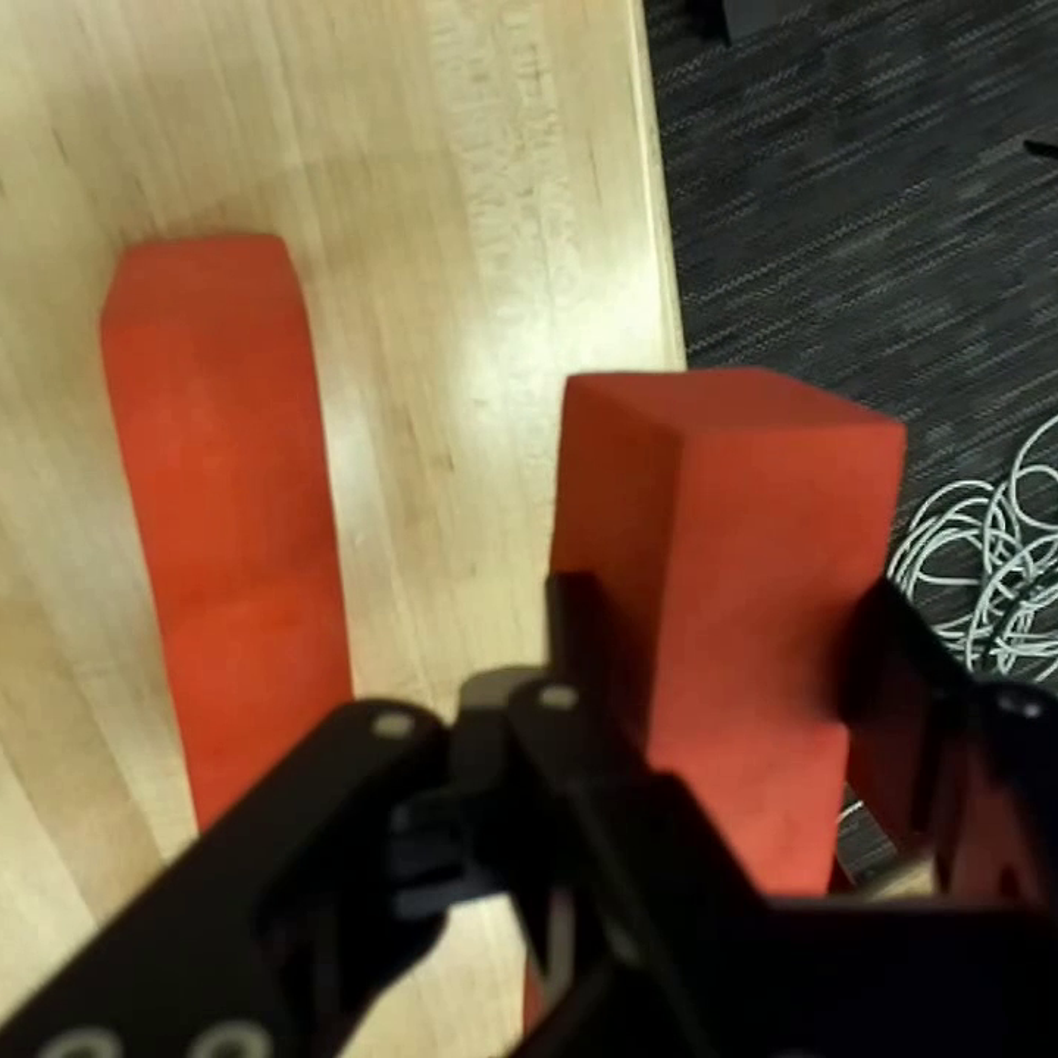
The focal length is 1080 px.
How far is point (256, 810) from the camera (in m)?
0.102
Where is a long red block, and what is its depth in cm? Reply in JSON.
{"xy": [209, 362], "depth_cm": 18.6}
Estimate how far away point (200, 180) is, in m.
0.244
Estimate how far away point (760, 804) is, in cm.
15.9
